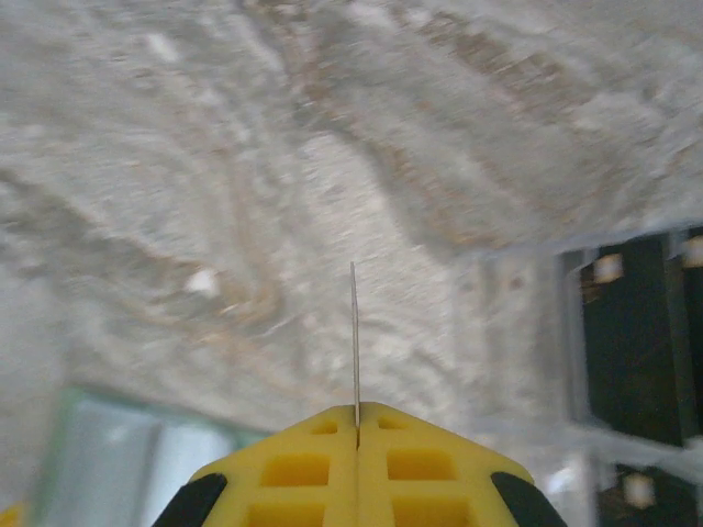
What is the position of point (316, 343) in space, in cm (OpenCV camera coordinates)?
(-2.3, 5.1, 27.5)

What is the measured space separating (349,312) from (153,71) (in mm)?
227

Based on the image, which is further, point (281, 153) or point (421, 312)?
point (281, 153)

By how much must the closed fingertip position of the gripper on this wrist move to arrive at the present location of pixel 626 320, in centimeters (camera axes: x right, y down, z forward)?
(11.9, -1.1, 9.4)

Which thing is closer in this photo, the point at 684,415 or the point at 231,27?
the point at 684,415

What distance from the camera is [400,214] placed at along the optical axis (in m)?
0.280

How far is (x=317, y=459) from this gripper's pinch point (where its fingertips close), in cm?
2.3

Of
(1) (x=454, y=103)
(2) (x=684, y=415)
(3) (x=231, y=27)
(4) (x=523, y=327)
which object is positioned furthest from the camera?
(3) (x=231, y=27)

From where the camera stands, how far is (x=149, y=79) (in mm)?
311

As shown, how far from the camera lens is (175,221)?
0.970ft

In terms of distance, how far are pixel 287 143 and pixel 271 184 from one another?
31 millimetres

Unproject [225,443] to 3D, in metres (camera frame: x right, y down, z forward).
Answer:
(-0.082, 0.115, 0.274)

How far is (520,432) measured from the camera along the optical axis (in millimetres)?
254

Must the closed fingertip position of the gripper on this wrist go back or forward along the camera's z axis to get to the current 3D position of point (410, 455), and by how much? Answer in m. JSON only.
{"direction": "back", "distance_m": 0.022}

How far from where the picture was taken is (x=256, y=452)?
7.1cm

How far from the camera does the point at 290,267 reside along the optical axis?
283 mm

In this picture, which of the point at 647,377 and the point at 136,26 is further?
the point at 136,26

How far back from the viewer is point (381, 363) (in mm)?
269

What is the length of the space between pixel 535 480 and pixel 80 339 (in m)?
0.307

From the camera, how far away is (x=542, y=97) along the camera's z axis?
0.916 feet

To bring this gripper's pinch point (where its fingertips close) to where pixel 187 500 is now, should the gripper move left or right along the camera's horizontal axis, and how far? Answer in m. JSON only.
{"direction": "left", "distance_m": 0.024}

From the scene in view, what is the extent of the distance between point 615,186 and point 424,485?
0.888ft

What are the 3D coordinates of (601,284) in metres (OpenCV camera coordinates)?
(0.116, 0.010, 0.199)

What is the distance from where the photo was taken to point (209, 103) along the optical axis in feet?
0.997

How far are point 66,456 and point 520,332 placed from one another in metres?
0.299

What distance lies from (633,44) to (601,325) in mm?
200

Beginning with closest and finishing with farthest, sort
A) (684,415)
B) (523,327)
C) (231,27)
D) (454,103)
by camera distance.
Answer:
(684,415) → (523,327) → (454,103) → (231,27)
